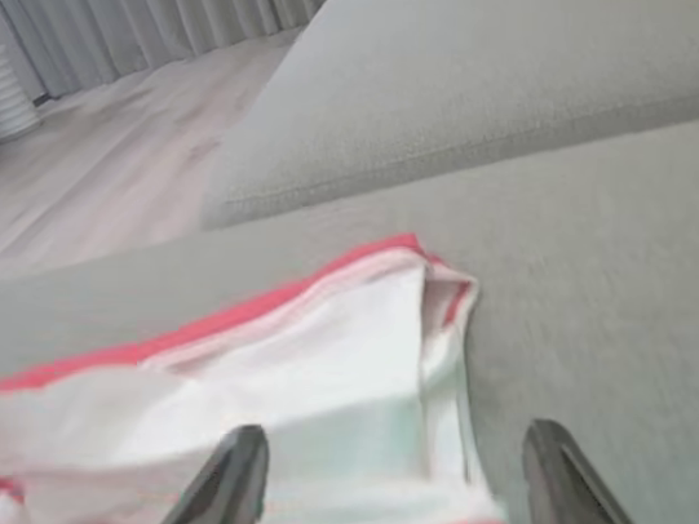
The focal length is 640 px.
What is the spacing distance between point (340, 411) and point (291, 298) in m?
0.07

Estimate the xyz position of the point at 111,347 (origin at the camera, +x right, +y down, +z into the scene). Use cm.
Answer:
(-10.1, 3.7, 27.6)

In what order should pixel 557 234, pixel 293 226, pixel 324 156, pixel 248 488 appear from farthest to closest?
pixel 324 156, pixel 293 226, pixel 557 234, pixel 248 488

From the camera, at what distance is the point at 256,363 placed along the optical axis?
0.21 metres

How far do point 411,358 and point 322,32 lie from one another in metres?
0.90

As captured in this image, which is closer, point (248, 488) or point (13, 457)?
point (248, 488)

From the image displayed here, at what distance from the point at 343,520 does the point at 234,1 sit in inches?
147.06

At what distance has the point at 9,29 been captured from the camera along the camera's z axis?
372.3 centimetres

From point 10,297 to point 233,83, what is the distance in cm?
254.9

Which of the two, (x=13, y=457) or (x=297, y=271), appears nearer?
(x=13, y=457)

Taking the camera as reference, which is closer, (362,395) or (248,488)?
(248,488)

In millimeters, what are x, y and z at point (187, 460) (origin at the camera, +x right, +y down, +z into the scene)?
(-46, 55, 175)

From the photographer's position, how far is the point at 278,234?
352 millimetres

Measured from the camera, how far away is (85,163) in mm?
2407

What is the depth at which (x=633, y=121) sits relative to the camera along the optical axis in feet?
1.66

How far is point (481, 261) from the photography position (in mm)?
260

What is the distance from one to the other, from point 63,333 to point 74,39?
3.86m

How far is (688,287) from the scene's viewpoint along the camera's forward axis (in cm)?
21.0

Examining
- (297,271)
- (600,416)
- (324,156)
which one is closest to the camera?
(600,416)

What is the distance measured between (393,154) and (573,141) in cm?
14.2

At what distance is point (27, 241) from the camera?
1.82 m

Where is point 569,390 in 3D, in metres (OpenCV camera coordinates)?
(0.065, 0.037, 0.182)

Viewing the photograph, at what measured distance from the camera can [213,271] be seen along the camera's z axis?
0.33m
